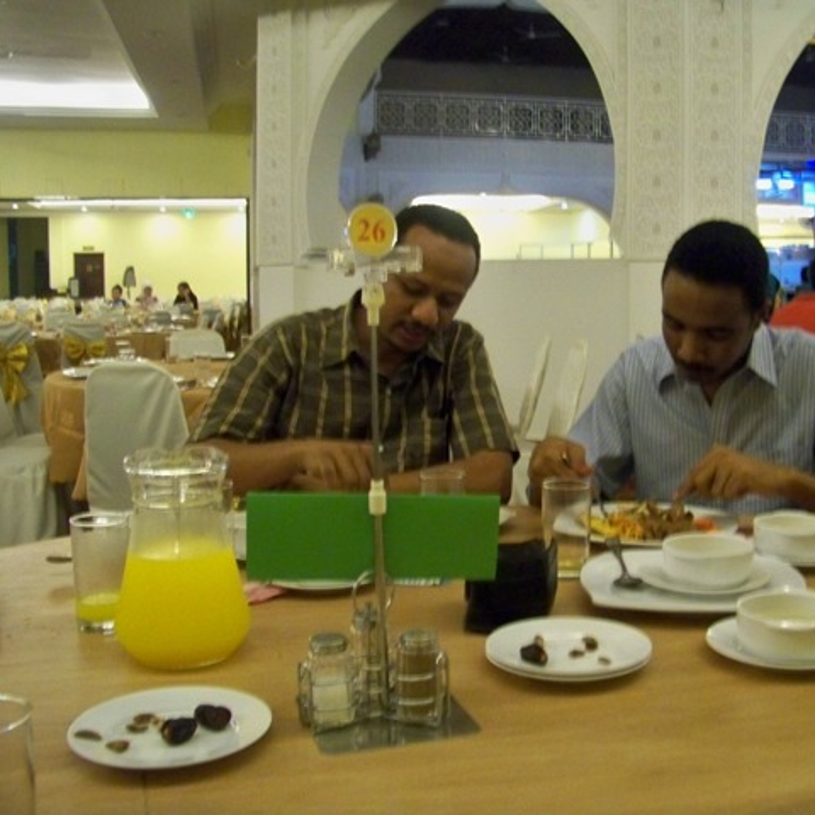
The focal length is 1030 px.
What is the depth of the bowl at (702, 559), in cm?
133.2
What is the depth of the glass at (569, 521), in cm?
141.6
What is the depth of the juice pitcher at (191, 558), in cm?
110.0
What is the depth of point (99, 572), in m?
1.137
